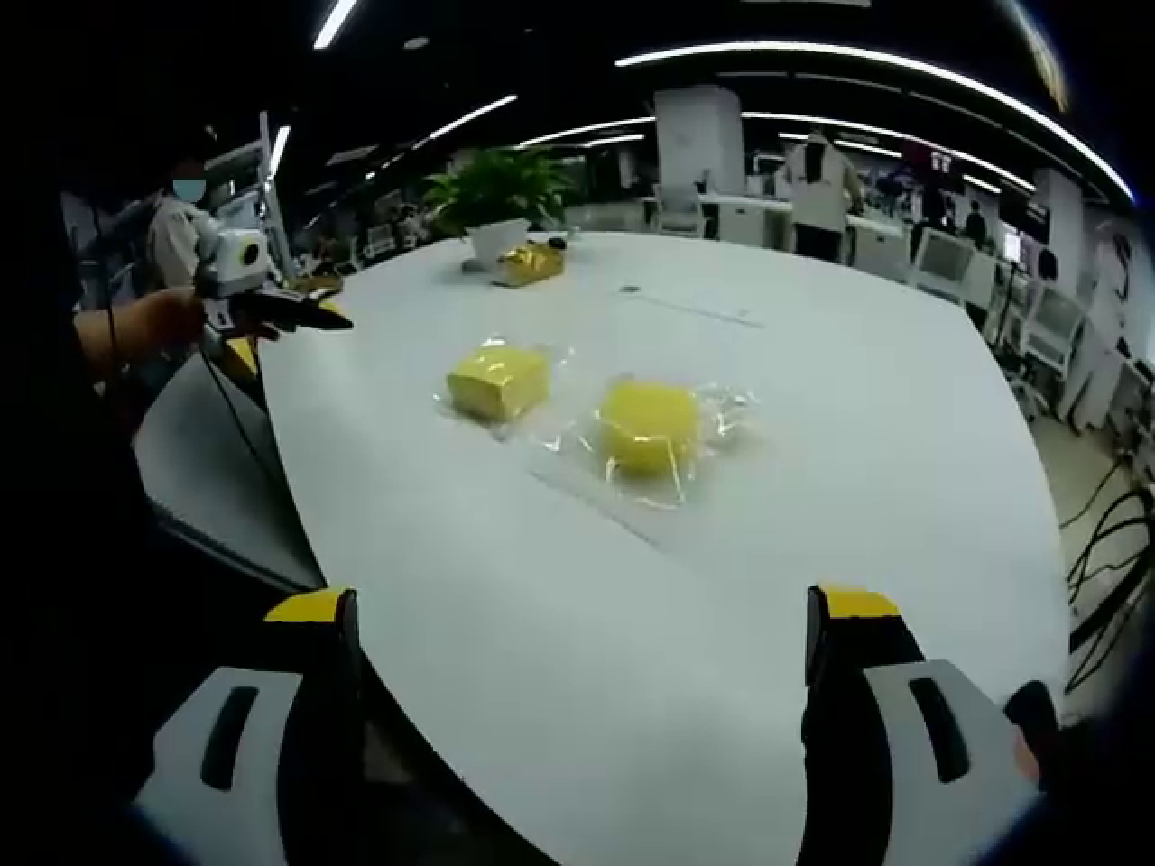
> In terms of depth, which comes first from the camera: the round yellow silicone block at (646, 419) or the square yellow block at (498, 383)?
round yellow silicone block
> What's the round yellow silicone block at (646, 419)'s width, in cm? Roughly is fine.
7
> Give me the direct distance from the potted plant at (502, 190) to the square yellow block at (498, 383). [cm] Roughly is fine.
68
> What's the z-distance of the potted plant at (502, 190) from the camera, in cm? Roughly is fine.
76
